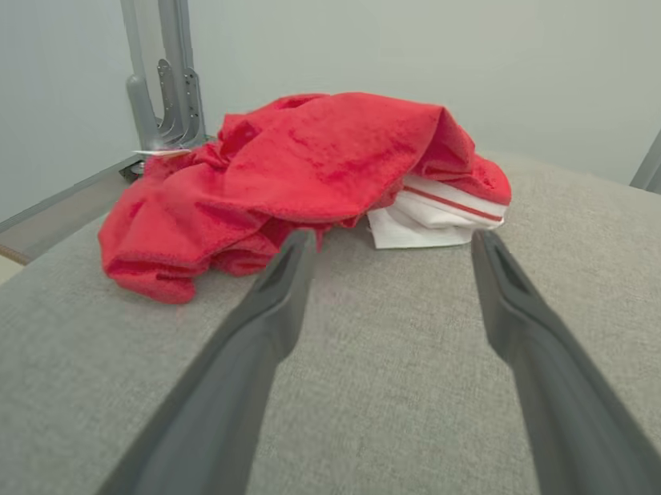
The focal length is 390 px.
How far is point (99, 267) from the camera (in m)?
0.230
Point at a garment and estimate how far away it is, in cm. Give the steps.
Location: (301, 154)
Opposite edges: (100, 228), (474, 149)
Apparent size = √((474 - 100)² + (228 - 149)²) = 382 px
Real size ≈ 22.5 cm
Depth = focal length · real size / apparent size = 390 · 22.5 / 382 = 23.0 cm
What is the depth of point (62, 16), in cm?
52.3
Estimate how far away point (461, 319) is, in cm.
23.2
